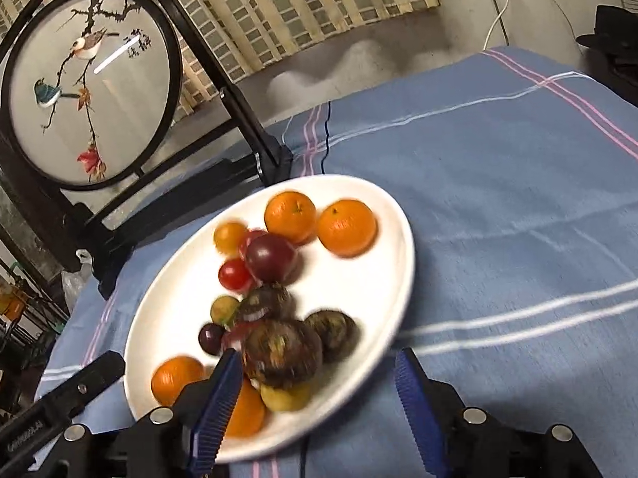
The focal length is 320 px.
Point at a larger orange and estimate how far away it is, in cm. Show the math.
Location: (348, 226)
Opposite edges: (326, 207), (367, 248)
Size in pixels = sqrt((367 - 326)^2 + (248 - 207)^2) = 58 px
Physical size ≈ 4.2 cm
Depth = focal length * physical size / size in pixels = 320 * 4.2 / 58 = 23.2 cm
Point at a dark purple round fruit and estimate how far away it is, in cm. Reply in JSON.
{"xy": [210, 335], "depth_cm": 20.8}
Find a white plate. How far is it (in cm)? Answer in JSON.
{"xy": [370, 287], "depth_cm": 21.1}
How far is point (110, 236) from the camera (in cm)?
47.1
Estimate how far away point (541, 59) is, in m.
0.312
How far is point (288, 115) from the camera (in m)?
0.976
